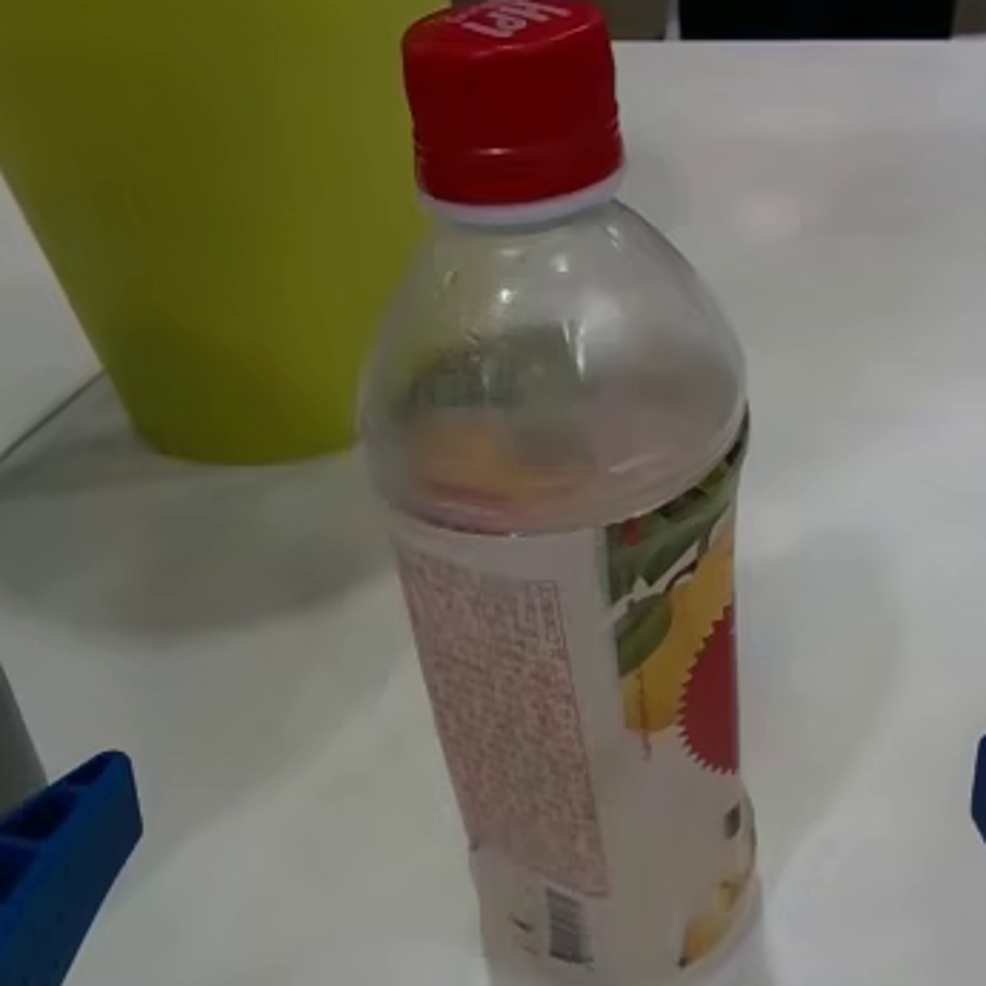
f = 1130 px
What would you say the width of the plastic bottle is? (in cm) Just the number.

5.9

Taking depth into account, what's the distance between the green bin at (201, 98) and the plastic bottle at (573, 527)? (in cm) Just the number.

24.9

Where along the depth axis is the green bin, counting from the camera? (in cm) Just the number.

35.5

What's the z-distance of the plastic bottle from the camera? (in cm) Just the number.

17.4

